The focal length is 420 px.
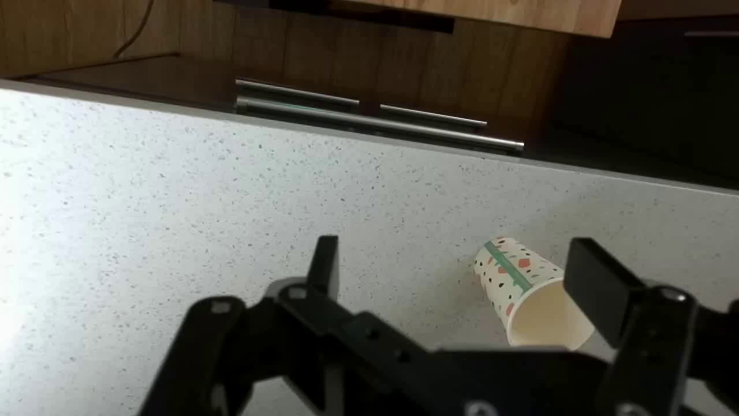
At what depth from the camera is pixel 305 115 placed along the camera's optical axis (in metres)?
0.415

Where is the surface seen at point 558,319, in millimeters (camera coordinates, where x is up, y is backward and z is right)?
(-108, -414, 181)

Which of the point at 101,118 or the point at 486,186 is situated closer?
the point at 101,118

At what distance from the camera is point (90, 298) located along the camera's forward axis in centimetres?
40.4

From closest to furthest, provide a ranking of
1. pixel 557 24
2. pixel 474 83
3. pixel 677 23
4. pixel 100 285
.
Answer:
pixel 100 285, pixel 557 24, pixel 677 23, pixel 474 83

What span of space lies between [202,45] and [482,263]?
0.971 meters

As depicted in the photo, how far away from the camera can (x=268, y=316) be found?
113mm

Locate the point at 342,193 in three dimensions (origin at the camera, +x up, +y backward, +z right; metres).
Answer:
(0.016, -0.412, -0.029)

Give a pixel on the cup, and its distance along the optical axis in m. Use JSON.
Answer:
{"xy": [511, 268], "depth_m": 0.399}

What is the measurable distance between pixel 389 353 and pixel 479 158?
36.3 cm

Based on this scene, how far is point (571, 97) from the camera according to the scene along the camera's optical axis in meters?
1.125

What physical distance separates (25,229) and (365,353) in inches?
16.40

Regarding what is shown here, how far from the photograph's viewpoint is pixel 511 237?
465 mm

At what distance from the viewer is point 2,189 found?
357 millimetres

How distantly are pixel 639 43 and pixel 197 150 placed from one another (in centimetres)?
96.8

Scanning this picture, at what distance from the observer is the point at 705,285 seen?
0.544 metres

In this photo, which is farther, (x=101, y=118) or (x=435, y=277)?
(x=435, y=277)

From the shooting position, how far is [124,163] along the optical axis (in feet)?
1.201
